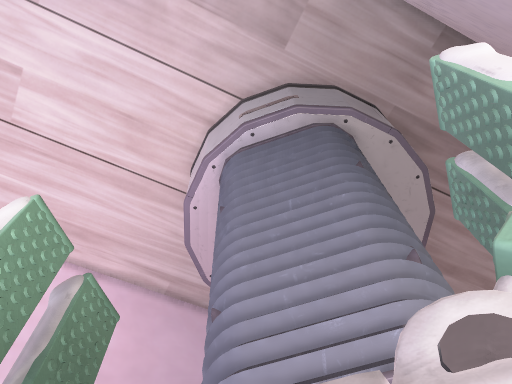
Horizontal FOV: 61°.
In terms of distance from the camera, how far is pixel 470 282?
1.442 m

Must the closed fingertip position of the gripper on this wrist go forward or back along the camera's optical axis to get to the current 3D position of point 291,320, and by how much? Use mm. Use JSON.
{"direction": "forward", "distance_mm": 328}

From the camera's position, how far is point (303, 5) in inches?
40.69

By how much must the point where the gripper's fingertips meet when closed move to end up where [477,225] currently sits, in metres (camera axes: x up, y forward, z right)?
(-0.005, -0.014, 0.059)

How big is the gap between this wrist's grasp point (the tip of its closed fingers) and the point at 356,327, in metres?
0.332

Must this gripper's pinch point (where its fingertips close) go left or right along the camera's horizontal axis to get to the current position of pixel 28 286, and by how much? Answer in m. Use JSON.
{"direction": "left", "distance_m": 0.056}

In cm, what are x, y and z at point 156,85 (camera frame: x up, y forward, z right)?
(27.3, 111.0, -25.5)

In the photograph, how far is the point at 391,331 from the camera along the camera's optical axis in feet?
1.287

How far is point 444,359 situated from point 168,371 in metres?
1.270

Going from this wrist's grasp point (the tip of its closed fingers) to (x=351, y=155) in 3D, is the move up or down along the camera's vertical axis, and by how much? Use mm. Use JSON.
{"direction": "up", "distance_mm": 68}

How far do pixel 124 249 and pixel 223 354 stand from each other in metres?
0.969

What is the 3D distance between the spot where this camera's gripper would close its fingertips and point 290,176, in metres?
0.617

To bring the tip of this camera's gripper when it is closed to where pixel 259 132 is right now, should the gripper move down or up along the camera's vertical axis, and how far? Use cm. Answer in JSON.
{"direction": "up", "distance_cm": 12.8}

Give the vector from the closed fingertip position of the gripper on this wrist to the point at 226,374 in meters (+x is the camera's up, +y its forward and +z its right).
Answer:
(-0.181, 0.309, -0.029)

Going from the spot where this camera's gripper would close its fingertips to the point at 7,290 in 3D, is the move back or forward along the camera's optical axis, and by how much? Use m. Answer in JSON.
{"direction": "back", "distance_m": 0.027}

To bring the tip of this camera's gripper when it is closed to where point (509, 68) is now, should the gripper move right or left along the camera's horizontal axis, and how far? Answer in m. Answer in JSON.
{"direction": "right", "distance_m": 0.051}

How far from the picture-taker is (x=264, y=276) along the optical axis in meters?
0.522

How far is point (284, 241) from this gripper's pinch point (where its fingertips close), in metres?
0.452

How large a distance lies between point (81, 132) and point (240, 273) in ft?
2.625

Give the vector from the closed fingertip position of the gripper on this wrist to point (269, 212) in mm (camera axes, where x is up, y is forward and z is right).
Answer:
(-28, 532, 21)
